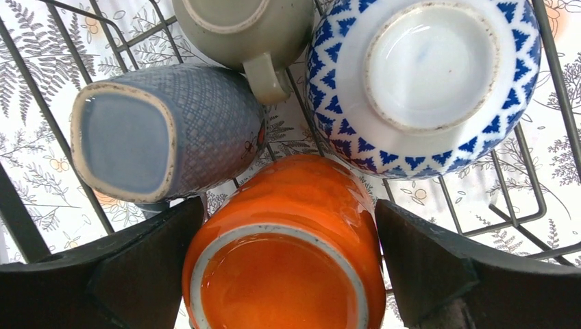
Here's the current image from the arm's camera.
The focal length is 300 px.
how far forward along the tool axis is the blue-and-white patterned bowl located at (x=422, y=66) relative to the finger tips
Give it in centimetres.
1.9 cm
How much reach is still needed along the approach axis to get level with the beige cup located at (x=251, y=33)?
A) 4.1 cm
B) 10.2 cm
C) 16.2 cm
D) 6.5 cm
A
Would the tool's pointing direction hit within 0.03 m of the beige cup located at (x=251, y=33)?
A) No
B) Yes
A
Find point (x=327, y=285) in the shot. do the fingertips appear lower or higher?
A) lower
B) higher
B
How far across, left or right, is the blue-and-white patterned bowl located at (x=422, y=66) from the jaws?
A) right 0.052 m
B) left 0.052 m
A
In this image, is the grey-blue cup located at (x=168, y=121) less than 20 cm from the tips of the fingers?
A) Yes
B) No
A
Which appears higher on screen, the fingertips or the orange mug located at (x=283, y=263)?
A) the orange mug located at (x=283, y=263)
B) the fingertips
B
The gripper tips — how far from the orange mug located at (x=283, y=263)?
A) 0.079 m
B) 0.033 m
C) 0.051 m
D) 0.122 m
C
